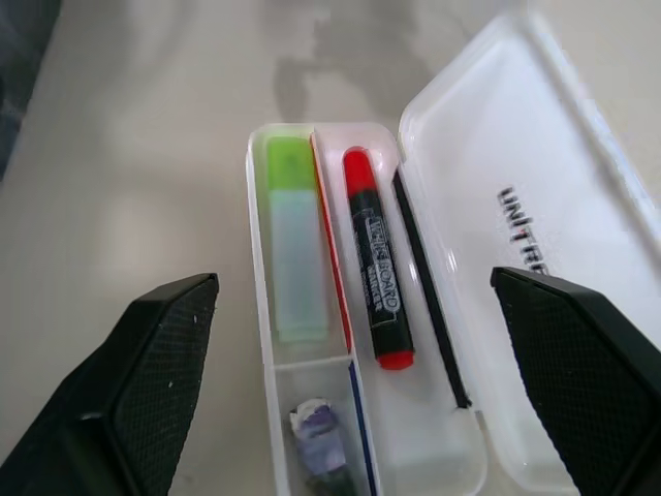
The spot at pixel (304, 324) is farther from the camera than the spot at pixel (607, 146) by 5.7 centimeters.
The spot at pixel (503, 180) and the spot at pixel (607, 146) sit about 4.8 centimeters from each other.
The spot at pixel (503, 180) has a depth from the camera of 19.2 centimeters.
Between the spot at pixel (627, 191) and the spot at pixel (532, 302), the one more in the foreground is the spot at pixel (532, 302).
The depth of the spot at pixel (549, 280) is 8.5 centimeters.
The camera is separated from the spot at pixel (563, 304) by 7.4 centimeters.
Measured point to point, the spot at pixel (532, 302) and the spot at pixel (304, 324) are 13.4 centimeters apart.
